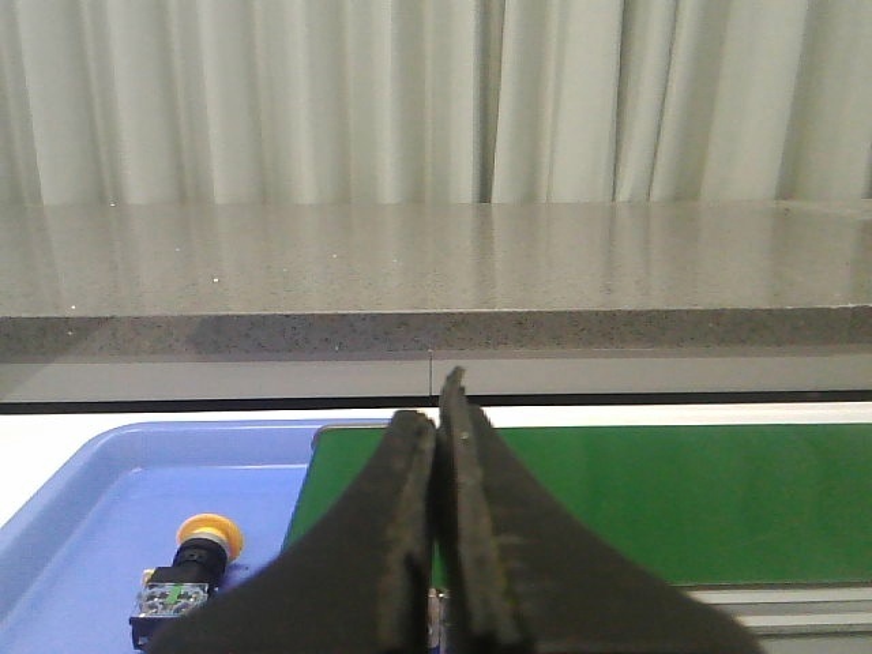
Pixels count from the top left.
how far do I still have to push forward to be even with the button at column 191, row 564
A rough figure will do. 0.20 m
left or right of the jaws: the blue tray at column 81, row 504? Left
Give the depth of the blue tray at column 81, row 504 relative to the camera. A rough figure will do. 0.45 m
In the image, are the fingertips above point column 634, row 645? Yes
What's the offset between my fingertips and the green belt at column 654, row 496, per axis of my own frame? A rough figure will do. 0.12 m to the right, 0.16 m down, 0.21 m forward
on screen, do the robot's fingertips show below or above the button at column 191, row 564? Above
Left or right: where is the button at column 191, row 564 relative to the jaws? Left
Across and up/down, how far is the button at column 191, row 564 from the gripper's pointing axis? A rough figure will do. 0.13 m to the left, 0.19 m down
